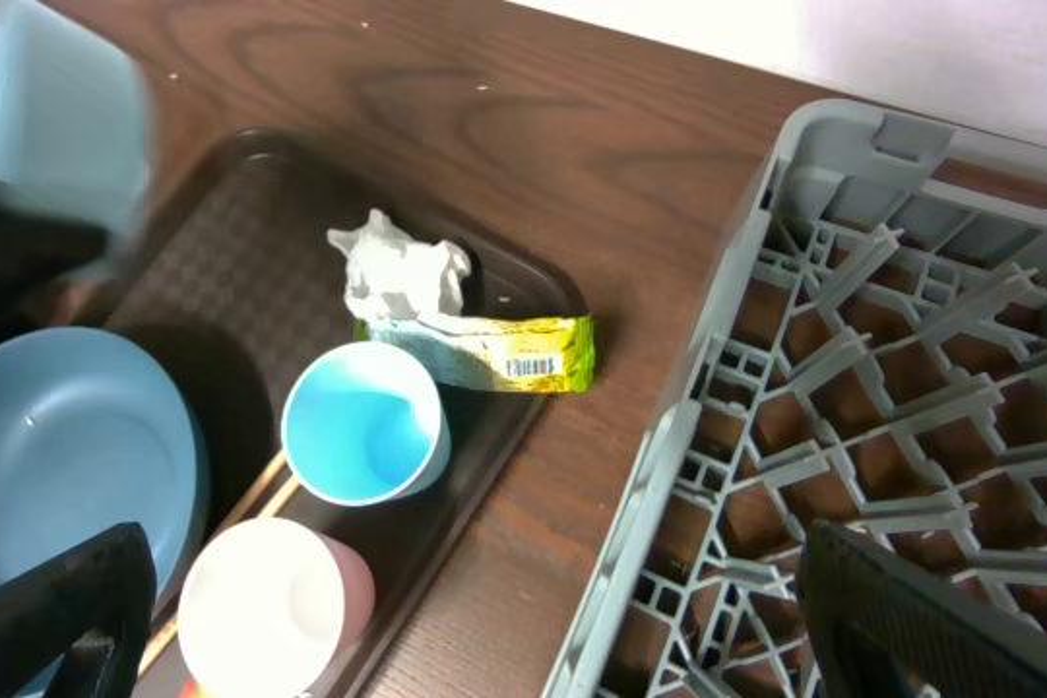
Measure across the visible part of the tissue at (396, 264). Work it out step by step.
Real size ≈ 7.4 cm
Opposite edges: (348, 269), (468, 257)
Apparent size = sqrt((468 - 348)^2 + (269 - 257)^2) = 121 px
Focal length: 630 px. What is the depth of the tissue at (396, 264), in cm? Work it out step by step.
Distance = focal length * real size / apparent size = 630 * 7.4 / 121 = 38.5 cm
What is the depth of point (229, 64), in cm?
49.2
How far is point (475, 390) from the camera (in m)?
0.376
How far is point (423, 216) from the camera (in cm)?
42.2
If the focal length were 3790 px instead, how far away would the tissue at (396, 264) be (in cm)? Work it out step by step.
Distance = focal length * real size / apparent size = 3790 * 7.4 / 121 = 231.8 cm
